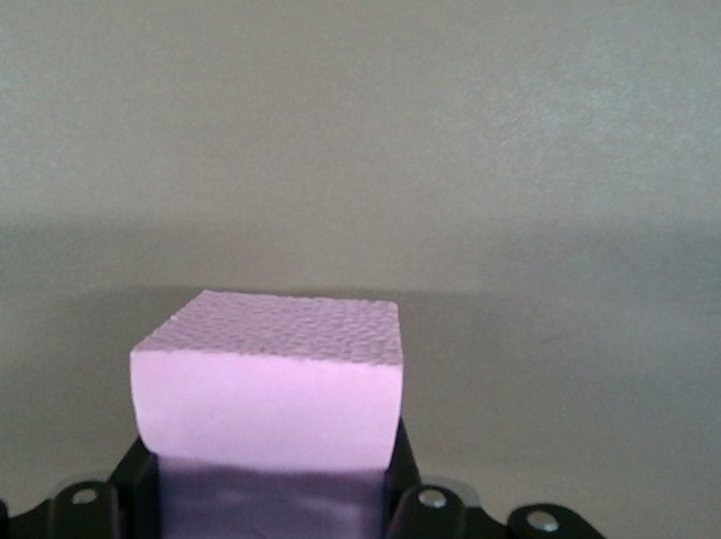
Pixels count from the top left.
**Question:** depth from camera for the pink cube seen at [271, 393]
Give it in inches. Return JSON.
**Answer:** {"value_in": 5.0}

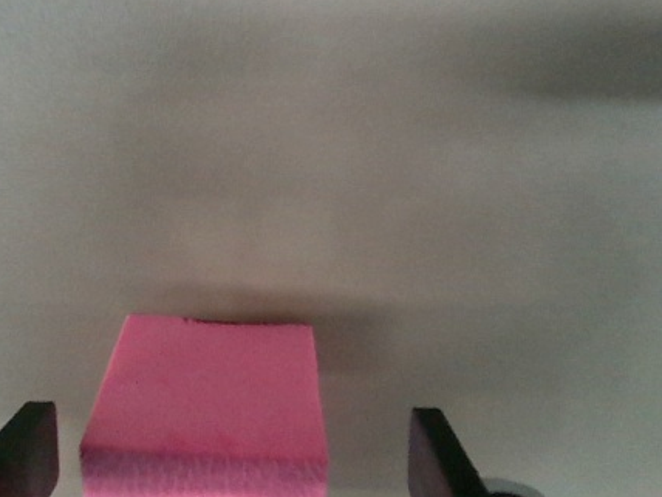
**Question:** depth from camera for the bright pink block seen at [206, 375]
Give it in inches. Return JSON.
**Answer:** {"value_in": 6.5}

